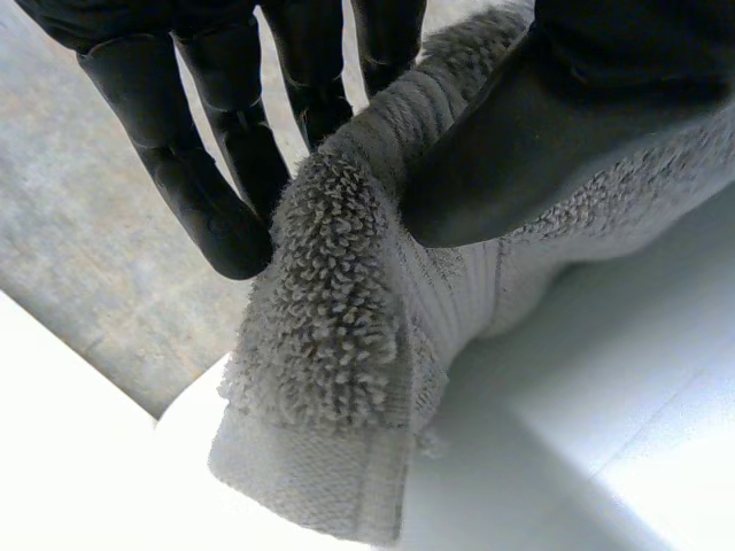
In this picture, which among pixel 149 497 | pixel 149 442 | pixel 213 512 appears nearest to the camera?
pixel 213 512

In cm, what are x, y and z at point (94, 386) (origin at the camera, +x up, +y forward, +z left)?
(-14.3, 59.7, 36.6)

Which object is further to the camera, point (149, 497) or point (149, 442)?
point (149, 442)

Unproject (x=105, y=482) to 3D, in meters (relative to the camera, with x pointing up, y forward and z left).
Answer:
(-0.218, 0.477, 0.282)

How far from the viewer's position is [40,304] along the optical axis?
1.971 feet

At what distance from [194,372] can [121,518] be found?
0.810ft

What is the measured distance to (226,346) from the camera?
685 mm

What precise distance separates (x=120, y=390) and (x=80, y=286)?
15.7cm

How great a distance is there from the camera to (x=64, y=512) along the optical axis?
416mm

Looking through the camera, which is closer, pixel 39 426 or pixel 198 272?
pixel 39 426

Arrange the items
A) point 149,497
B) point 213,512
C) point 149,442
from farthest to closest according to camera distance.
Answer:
point 149,442, point 149,497, point 213,512

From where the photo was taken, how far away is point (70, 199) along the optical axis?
585 millimetres

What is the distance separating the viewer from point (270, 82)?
2.043 ft

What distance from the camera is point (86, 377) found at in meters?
0.599

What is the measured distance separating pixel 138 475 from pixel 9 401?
0.521 ft

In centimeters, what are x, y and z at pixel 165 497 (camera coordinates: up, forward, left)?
(-21.5, 44.0, 19.9)

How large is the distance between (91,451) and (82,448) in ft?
0.035

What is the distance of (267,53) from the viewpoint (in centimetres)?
61.4

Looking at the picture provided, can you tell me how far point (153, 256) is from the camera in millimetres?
629

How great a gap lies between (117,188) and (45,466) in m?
0.344

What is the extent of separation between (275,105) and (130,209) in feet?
0.803

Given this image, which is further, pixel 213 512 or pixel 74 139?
pixel 74 139

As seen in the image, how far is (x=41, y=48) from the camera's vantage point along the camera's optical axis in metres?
0.543
